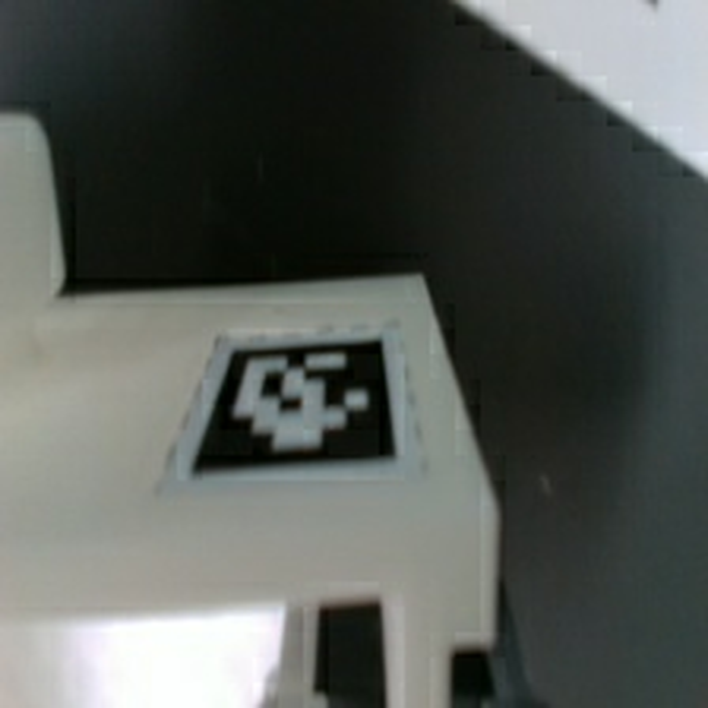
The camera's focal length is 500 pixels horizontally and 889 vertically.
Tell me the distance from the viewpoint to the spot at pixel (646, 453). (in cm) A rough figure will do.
It's roughly 10 centimetres from the lens.
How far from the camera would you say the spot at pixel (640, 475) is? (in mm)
Its depth is about 103 millimetres.
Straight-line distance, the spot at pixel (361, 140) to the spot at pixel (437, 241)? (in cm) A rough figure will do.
Straight line: 2 centimetres.
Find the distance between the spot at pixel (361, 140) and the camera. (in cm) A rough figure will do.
The camera is 9 centimetres from the spot at pixel (361, 140).
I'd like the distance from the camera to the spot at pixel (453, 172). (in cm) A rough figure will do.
Depth: 9 centimetres.
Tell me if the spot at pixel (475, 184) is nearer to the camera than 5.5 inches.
Yes
